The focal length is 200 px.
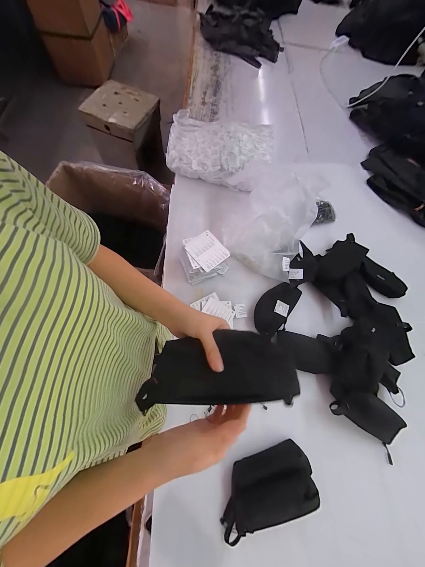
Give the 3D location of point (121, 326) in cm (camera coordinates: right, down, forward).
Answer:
(-11.6, 5.5, 25.9)

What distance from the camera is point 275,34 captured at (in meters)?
1.314

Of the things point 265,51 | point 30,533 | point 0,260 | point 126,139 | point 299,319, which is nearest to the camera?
point 0,260

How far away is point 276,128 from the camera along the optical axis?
133.0 centimetres

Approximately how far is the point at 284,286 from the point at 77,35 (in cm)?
277.6

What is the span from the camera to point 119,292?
1.083ft

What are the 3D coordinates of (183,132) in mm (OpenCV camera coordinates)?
(-120, -629, 843)

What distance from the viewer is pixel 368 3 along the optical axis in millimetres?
1298

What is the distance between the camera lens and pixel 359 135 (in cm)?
112.3

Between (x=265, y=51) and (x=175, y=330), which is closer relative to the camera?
(x=175, y=330)

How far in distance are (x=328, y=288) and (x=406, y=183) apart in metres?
0.683

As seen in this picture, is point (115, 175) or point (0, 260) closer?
point (0, 260)

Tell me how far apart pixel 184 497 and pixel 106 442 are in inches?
14.98

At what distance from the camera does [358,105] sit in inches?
42.79

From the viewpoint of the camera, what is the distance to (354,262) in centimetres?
65.5

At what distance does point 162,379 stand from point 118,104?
1835mm

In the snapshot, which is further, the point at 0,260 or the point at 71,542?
the point at 71,542

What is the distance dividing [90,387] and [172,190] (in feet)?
2.472

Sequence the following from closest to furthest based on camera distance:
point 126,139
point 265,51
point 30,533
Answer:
1. point 30,533
2. point 265,51
3. point 126,139

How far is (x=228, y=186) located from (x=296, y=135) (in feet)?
2.869

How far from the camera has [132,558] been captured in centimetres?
41.9

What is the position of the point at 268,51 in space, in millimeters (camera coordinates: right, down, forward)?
(327, -1344, 1174)

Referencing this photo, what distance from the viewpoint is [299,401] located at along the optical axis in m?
0.549
